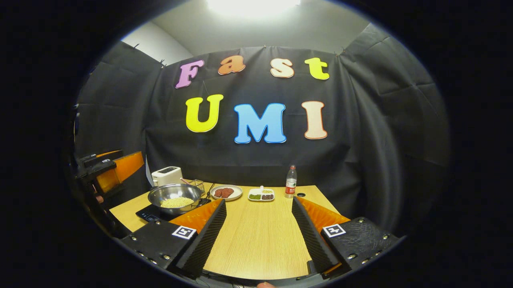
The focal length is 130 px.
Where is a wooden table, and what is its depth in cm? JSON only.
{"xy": [260, 236], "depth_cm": 38.9}
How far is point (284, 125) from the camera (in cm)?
89.0
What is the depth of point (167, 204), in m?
0.459
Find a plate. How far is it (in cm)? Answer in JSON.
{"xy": [226, 192], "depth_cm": 75.8}
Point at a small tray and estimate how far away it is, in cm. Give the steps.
Position in the image: (261, 194)
Edges: (248, 193), (275, 194)
Size in pixels = √((275 - 248)² + (194 - 193)²) = 27 px
Physical size ≈ 16.7 cm
Distance = focal length × physical size / size in pixels = 130 × 16.7 / 27 = 80.4 cm
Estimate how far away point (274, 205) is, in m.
0.645
